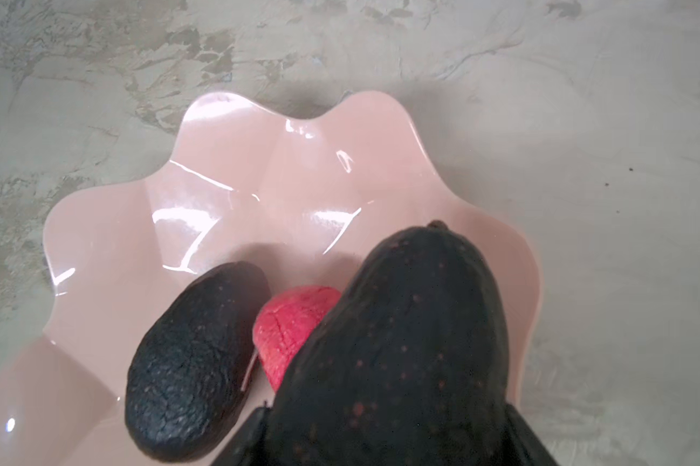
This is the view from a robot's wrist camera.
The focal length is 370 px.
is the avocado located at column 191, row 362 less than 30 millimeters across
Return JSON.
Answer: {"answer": false}
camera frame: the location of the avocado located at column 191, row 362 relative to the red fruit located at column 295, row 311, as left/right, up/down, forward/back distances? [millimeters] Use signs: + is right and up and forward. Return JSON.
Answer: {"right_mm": -47, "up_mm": -22, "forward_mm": 1}
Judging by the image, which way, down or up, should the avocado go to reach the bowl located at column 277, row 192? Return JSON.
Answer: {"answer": "up"}
